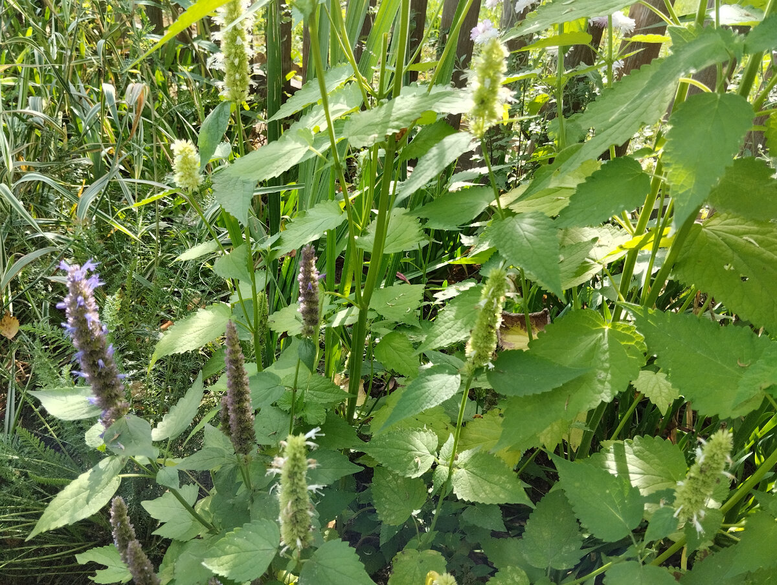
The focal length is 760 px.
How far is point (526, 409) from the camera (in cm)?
42.2
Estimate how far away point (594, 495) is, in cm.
42.8
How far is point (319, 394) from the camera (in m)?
0.507
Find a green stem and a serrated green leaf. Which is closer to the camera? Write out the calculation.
Green stem: pixel (454, 452), depth ≈ 46.5 cm
Serrated green leaf: pixel (640, 96), depth ≈ 34.8 cm
Comparison: 34.8 < 46.5
Closer to the camera: serrated green leaf
